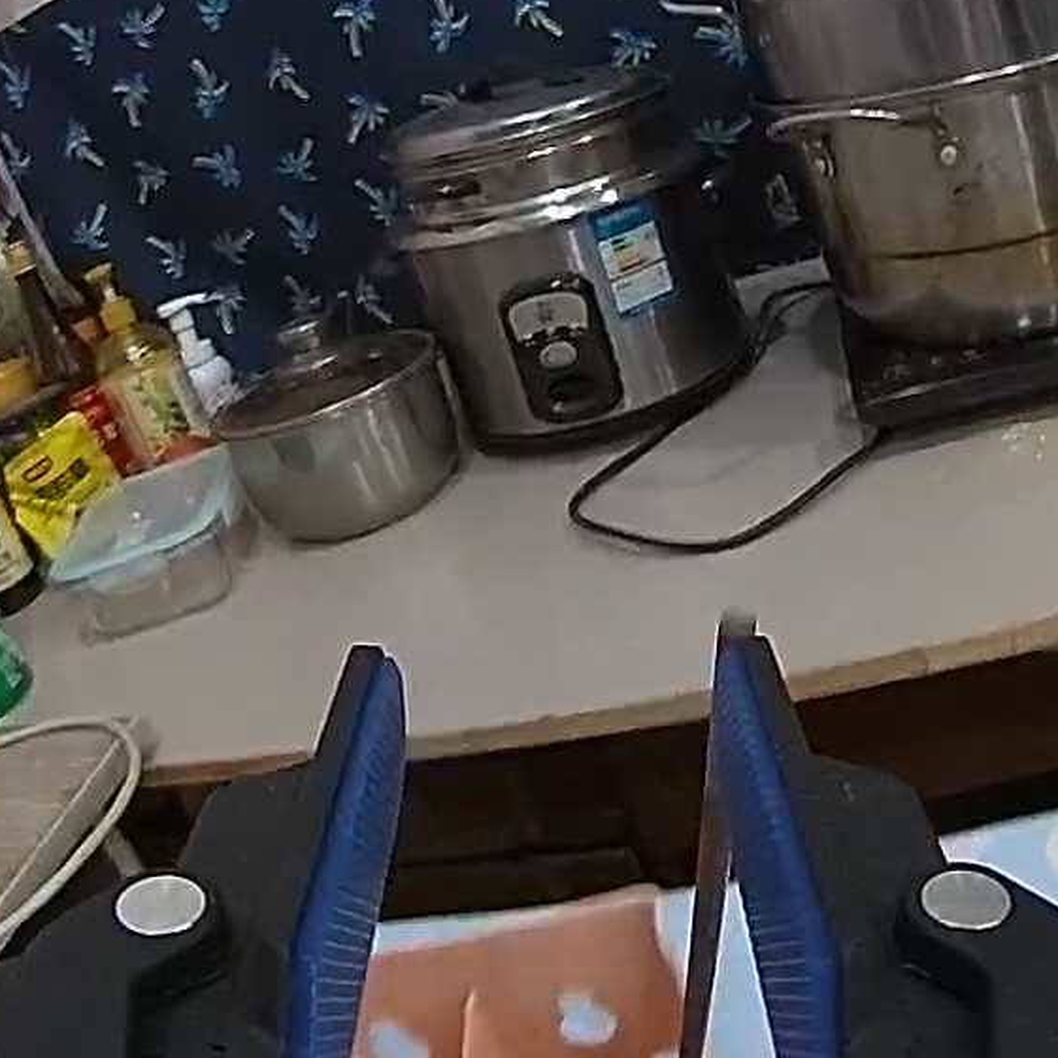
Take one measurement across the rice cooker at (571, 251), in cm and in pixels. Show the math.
True size ≈ 22.7 cm
Opposite edges: (420, 289), (713, 216)
Size in pixels = √((713 − 420)² + (289 − 216)²) = 302 px
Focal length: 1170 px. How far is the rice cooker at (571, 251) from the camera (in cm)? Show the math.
Distance = focal length × true size / size in pixels = 1170 × 22.7 / 302 = 87.9 cm
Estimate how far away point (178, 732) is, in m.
0.680
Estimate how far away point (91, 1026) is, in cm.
6.3
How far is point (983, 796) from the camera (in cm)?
72.3
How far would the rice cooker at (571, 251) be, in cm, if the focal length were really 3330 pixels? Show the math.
Distance = focal length × true size / size in pixels = 3330 × 22.7 / 302 = 250.3 cm
